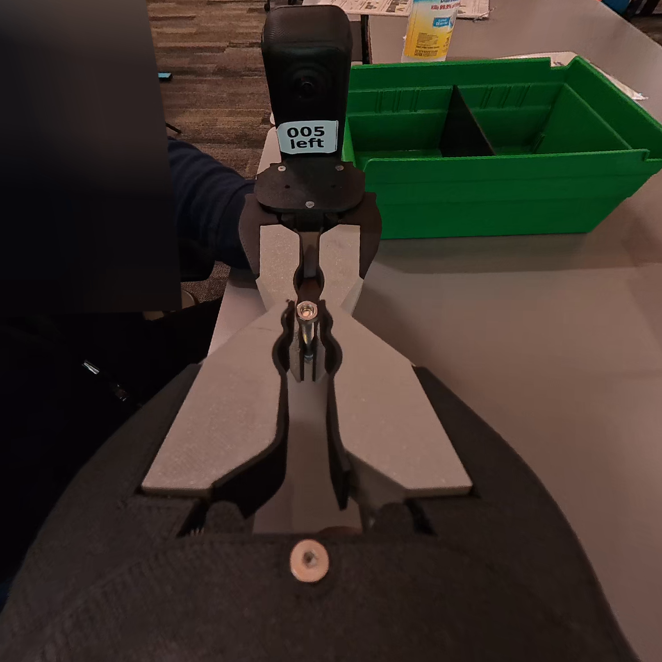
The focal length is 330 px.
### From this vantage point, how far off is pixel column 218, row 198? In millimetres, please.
about 315 millimetres

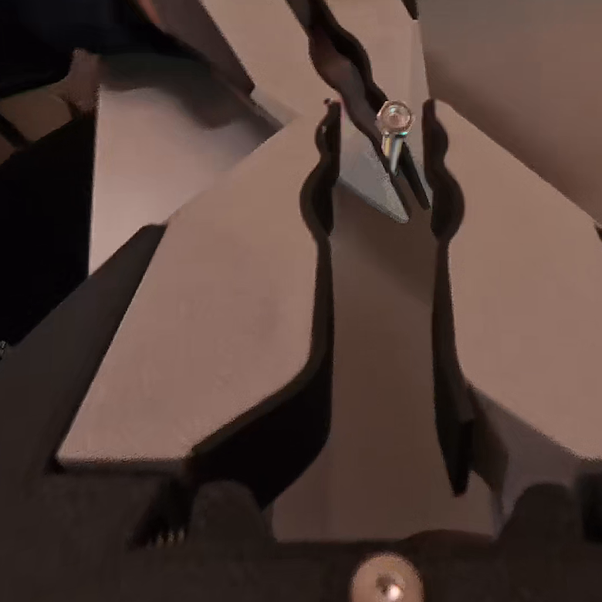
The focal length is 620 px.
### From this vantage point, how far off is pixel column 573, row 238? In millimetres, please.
about 89 millimetres

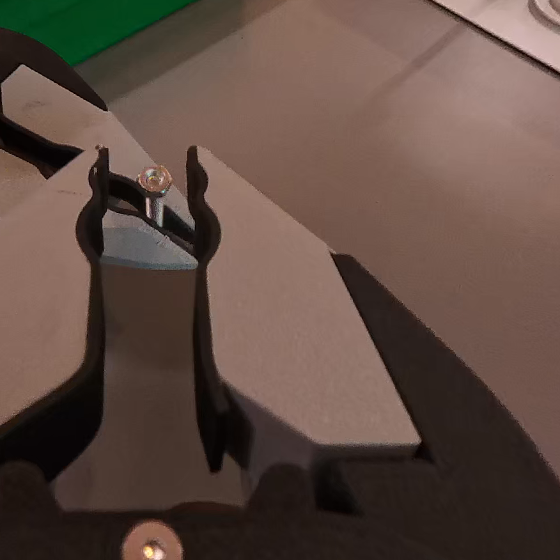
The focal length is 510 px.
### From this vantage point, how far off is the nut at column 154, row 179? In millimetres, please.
about 157 millimetres

